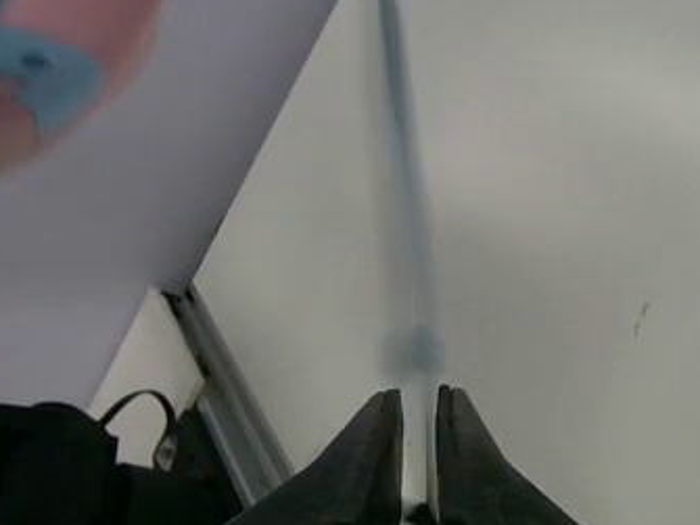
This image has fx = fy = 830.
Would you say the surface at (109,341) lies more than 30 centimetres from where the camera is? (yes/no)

Yes.

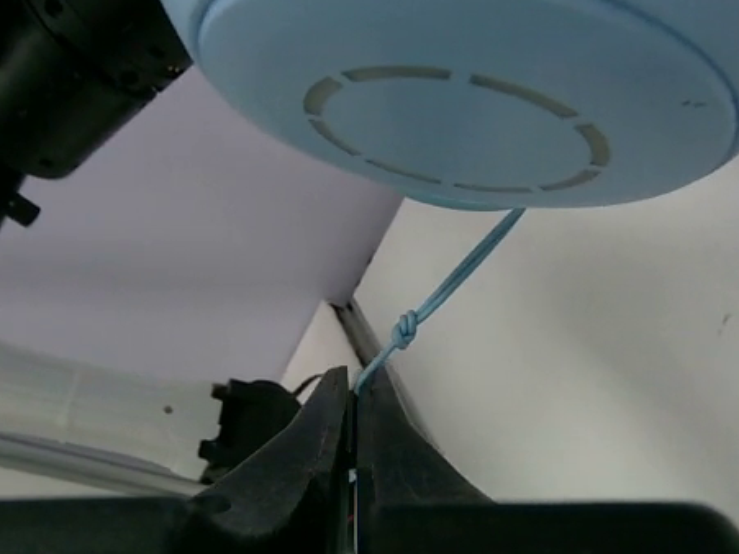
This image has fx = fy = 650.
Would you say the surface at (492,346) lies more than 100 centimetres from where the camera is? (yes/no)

No.

